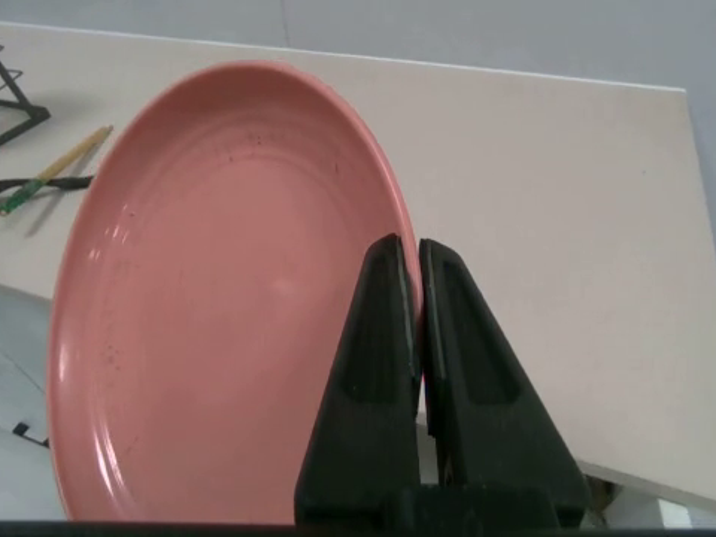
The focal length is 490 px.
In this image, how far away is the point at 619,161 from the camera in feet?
1.88

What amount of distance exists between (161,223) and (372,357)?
13.6 cm

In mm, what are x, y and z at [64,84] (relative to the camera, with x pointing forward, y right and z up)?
(827, -488, 308)

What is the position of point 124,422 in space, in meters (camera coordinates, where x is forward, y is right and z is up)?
(0.189, -0.089, -0.059)

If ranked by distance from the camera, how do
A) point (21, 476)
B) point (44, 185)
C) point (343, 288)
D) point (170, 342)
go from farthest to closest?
point (21, 476) → point (44, 185) → point (170, 342) → point (343, 288)

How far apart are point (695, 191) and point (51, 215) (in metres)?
0.71

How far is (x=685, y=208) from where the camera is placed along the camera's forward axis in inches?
19.94

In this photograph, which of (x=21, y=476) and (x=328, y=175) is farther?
(x=21, y=476)

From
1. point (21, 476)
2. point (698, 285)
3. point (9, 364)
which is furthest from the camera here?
point (21, 476)

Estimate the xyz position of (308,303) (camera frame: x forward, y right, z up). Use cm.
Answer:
(15.2, -1.5, -1.1)

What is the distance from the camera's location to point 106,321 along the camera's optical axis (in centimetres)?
20.1

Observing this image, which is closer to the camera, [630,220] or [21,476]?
[630,220]

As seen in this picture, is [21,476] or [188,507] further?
[21,476]

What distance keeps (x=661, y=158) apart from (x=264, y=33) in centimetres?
64.6

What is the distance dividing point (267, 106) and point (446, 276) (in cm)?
9.1

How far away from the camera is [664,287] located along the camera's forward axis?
1.397 feet

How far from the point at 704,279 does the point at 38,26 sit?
48.86 inches

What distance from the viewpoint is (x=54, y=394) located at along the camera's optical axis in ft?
0.64

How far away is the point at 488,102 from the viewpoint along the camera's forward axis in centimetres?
69.0

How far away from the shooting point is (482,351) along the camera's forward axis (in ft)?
0.30

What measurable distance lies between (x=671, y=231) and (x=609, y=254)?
3.17 inches

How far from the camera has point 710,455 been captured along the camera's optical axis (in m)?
0.32

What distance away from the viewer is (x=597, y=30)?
645 millimetres
